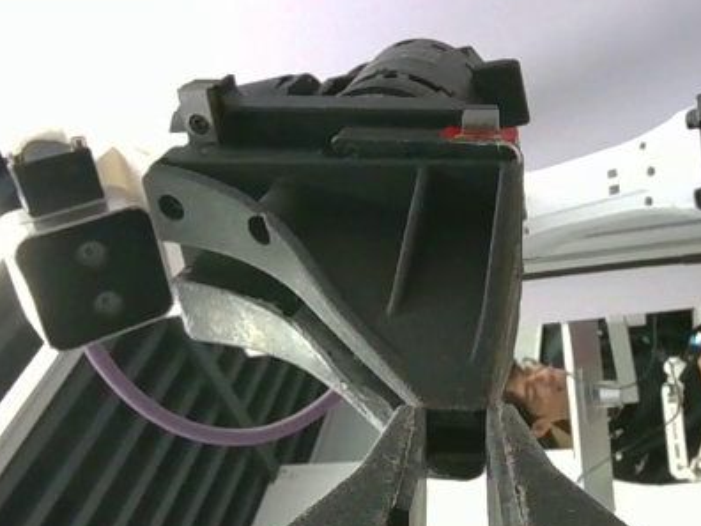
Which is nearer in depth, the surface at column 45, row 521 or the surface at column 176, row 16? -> The surface at column 176, row 16
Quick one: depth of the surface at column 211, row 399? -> Roughly 3.38 metres
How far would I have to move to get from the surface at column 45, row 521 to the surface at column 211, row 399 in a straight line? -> Roughly 0.78 metres
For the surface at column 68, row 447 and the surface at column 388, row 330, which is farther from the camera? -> The surface at column 68, row 447
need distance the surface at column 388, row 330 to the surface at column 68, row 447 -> Roughly 3.17 metres
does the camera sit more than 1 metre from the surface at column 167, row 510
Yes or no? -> Yes
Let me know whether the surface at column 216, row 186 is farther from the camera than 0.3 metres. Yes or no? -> No
